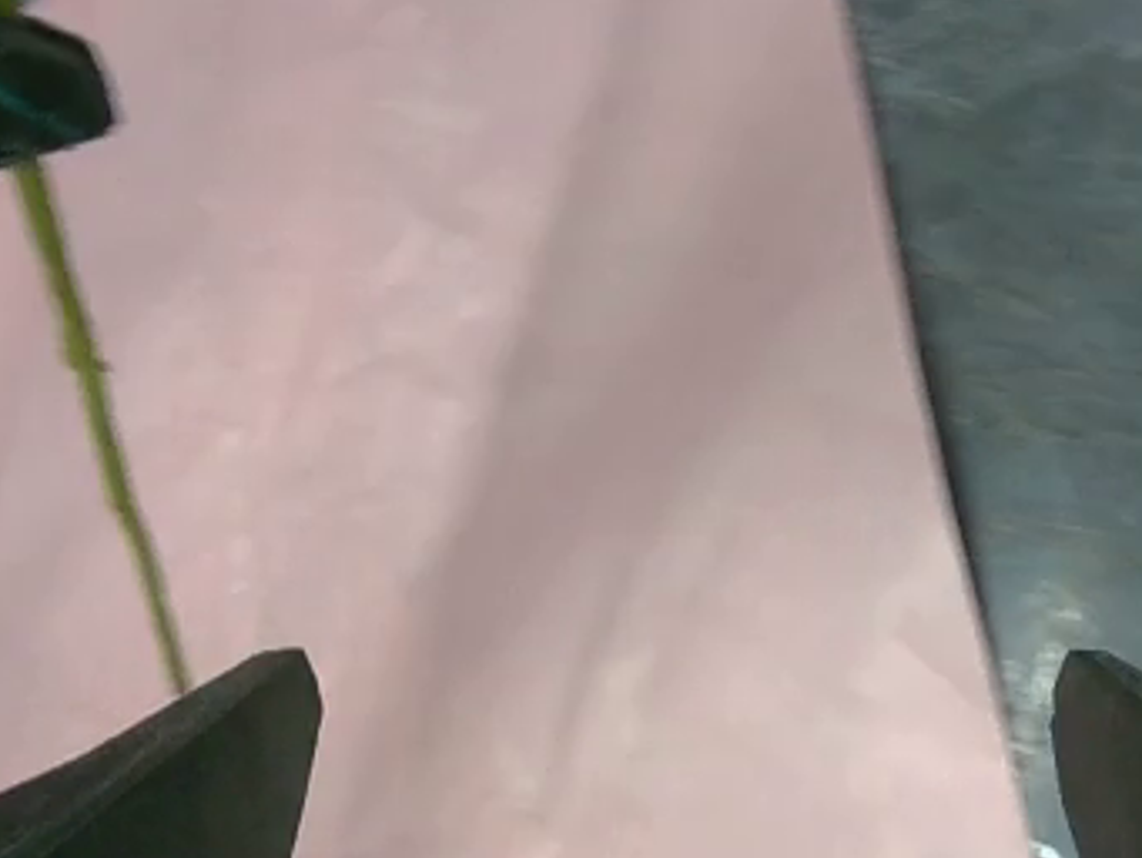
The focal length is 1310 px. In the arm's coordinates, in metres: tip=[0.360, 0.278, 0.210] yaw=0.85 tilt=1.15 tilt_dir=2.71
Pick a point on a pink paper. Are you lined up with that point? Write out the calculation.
Pink paper: at (480, 216)
Going straight down, the gripper lands at: (1126, 725)
Offset right in the image ≈ -0.199 m
Offset up in the image ≈ 0.172 m
Image right, in the arm's axes = (cos(yaw), sin(yaw)) = (cos(0.85), sin(0.85)) = (0.660, 0.751)
Image up, in the arm's axes = (-sin(yaw), cos(yaw)) = (-0.751, 0.660)
Move = offset right * image right + offset up * image up = -0.199 * (0.660, 0.751) + 0.172 * (-0.751, 0.660) = (-0.261, -0.036) m
Goal = tip + move = (0.360, 0.278) + (-0.261, -0.036) = (0.099, 0.242) m
Distance to move = sqrt((-0.261)^2 + (-0.036)^2) = 0.263 m
Lined up (within 0.02 m)? 0.263 >= 0.02, so no
